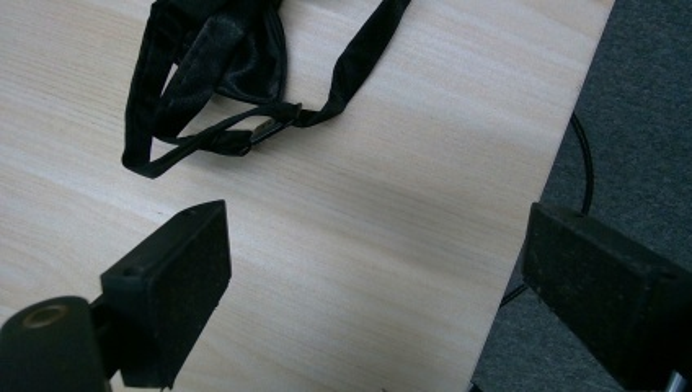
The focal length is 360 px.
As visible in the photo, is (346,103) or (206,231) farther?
(346,103)

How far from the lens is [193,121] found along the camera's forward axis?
0.158m

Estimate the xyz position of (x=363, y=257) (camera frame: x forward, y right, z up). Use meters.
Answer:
(0.149, 0.007, -0.026)

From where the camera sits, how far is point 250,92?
14.4 cm

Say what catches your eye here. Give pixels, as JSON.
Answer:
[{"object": "bow tie", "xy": [221, 74]}]

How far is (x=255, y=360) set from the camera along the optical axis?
0.155m

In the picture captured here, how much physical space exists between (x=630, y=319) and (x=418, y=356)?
0.098 metres

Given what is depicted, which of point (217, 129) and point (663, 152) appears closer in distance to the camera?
point (217, 129)

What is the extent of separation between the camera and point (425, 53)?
144 millimetres

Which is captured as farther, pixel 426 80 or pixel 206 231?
pixel 426 80

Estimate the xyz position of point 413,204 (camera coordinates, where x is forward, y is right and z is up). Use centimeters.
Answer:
(14.6, 2.8, -0.4)

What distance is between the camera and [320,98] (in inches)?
5.88

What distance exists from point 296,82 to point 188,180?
64 millimetres

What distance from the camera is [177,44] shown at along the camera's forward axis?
0.138 m

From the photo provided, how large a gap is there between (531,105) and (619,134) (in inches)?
30.94

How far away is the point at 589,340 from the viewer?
72 mm

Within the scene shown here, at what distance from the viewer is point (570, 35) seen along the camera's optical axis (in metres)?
0.138

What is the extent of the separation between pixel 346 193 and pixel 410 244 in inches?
1.32
